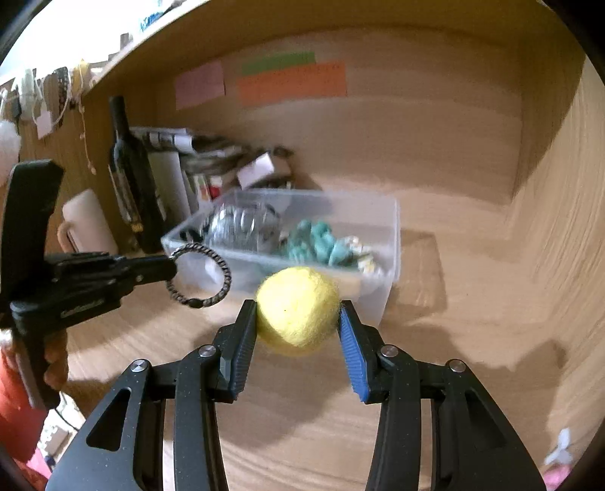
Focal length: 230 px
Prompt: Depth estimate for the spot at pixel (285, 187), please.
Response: About 38.8 centimetres from the camera.

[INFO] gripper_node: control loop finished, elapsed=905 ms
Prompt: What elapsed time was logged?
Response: The logged elapsed time was 905 ms.

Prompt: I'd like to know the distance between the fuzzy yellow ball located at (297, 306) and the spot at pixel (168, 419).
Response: Best guess: 14.5 centimetres.

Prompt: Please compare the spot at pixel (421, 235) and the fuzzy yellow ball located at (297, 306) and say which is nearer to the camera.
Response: The fuzzy yellow ball located at (297, 306) is closest.

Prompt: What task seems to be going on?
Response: A gripper is holding a yellow ball, perhaps to move it to or from the clear plastic bin.

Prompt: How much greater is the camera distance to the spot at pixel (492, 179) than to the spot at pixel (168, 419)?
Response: Depth difference is 16.7 centimetres.

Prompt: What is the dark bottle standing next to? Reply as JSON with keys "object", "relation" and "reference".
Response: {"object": "dark bottle", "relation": "next to", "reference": "pale mug"}

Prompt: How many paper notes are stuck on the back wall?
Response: There are three paper notes on the back wall.

